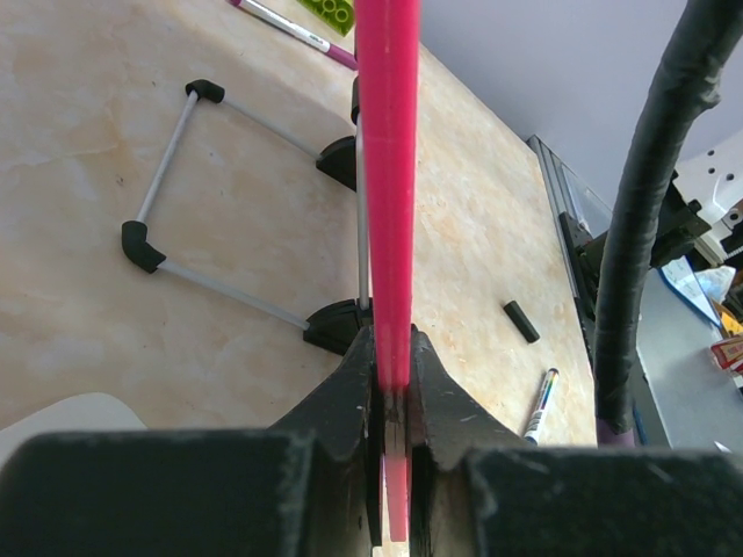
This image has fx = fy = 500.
<question>In this picture, the marker near <336, 52> is left of the gripper or right?
[A] right [B] left</question>
<answer>[B]</answer>
<question>What's the camera depth reading for the marker near <336, 52>?
[A] 29.1 in [B] 19.2 in</question>
<answer>[B]</answer>
